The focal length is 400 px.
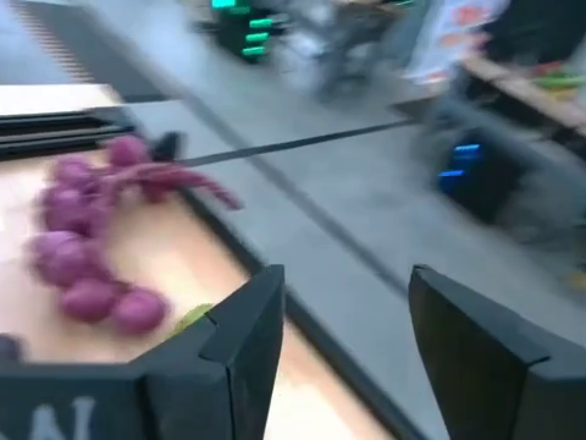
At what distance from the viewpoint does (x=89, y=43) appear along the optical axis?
2926mm

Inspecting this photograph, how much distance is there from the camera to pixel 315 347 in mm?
433

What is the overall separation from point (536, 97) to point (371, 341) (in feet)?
7.872

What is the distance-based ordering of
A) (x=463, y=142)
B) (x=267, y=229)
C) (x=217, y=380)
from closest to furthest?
1. (x=217, y=380)
2. (x=267, y=229)
3. (x=463, y=142)

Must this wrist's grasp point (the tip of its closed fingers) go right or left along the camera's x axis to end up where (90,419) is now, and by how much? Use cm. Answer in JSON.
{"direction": "left", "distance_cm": 3.3}

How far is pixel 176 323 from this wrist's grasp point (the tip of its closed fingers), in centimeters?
33.4

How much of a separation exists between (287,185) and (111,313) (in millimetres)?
2069

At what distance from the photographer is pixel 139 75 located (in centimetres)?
282.9

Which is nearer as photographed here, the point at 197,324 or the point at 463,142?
the point at 197,324

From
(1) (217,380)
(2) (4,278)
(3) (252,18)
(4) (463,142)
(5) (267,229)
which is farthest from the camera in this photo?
(3) (252,18)

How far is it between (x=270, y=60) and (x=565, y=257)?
3257mm

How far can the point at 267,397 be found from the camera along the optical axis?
3.43 inches

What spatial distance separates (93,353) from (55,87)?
504 mm

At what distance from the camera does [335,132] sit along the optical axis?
3.257 meters

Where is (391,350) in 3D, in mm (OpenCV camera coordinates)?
(425, 560, 1658)

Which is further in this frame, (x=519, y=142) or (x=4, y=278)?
(x=519, y=142)

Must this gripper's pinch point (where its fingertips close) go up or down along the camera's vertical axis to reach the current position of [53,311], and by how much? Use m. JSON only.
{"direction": "down", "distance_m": 0.067}

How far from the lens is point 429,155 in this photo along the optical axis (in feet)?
11.421

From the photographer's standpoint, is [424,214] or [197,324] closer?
[197,324]

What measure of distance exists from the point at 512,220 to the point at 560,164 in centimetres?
56.7

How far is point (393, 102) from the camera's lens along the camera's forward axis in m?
4.512

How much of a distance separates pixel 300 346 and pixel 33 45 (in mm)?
3027

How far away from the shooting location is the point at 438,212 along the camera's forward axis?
9.186 feet

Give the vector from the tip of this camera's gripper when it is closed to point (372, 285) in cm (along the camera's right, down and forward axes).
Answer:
(38.8, 30.9, 183.4)

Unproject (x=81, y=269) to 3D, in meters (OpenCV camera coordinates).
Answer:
(-0.185, 0.043, 0.346)

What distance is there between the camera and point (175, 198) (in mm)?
548

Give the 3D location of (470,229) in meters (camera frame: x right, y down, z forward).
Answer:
(1.289, 0.067, 2.766)
